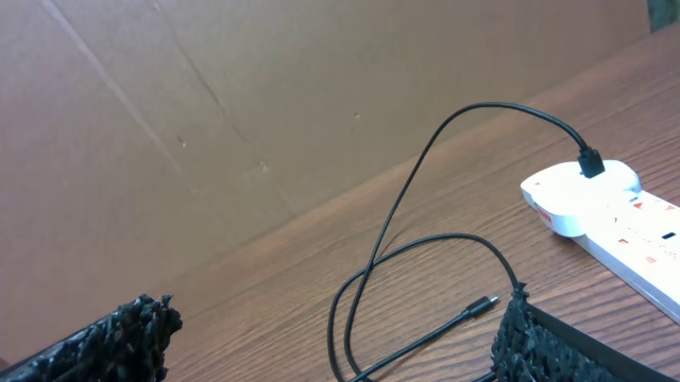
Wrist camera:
[request] How much lateral travel brings the tool tip in line with the black plug at 591,162, in inches? Roughly is fine.
[reply] 8 right
[request] How far forward must the end effector still travel before its fingertips draw even with the black plug at 591,162, in inches? Roughly is fine.
[reply] 7
